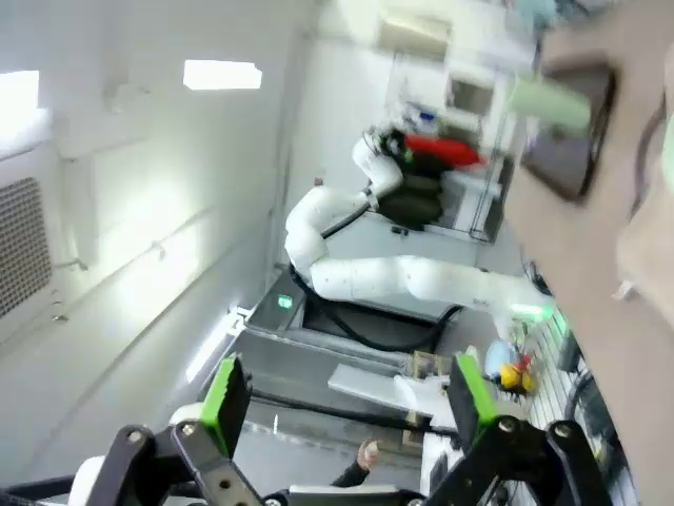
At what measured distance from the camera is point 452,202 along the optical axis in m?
4.32

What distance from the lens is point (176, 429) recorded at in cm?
8.9

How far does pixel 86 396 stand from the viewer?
1.72m

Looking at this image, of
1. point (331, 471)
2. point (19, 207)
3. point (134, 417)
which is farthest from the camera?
point (331, 471)

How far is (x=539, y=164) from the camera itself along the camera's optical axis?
798 mm

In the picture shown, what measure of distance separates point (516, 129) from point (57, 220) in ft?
13.86

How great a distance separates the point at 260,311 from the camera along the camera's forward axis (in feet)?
14.95

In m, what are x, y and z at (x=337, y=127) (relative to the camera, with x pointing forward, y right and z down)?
(4.342, -0.046, -1.596)

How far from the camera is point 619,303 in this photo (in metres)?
0.40

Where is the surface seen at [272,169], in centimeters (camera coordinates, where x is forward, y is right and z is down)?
(415.3, -77.5, -103.7)

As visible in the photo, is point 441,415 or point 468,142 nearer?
point 441,415

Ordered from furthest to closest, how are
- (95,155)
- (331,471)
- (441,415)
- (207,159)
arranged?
1. (331,471)
2. (207,159)
3. (95,155)
4. (441,415)

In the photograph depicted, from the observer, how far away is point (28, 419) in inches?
49.02

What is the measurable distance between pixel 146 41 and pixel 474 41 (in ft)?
11.39

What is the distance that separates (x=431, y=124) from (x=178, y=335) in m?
3.42

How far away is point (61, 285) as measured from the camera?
4.620ft

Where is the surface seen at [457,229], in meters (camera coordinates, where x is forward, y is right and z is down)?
(4.418, 1.389, -0.389)

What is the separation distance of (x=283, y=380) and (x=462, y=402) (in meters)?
3.80

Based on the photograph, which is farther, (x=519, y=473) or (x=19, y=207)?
(x=19, y=207)

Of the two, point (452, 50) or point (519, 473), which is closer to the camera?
point (519, 473)

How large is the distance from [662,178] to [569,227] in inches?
11.07

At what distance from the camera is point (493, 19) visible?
3.42 meters

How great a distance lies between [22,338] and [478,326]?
3765 millimetres
